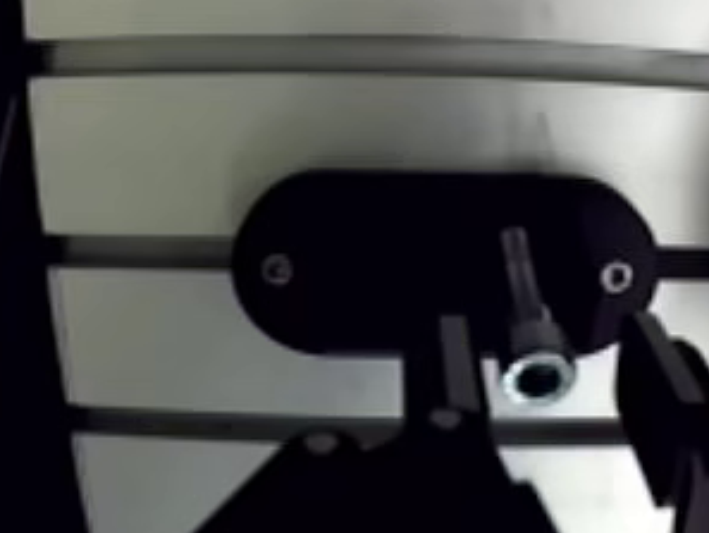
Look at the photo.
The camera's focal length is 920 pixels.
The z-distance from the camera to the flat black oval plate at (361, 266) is 0.216 m.
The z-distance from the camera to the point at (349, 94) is 0.215 m.
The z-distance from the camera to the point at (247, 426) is 0.252 m.
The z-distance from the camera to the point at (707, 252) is 0.230 m.
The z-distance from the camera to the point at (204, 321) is 0.236 m.
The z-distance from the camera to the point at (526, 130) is 0.216 m.
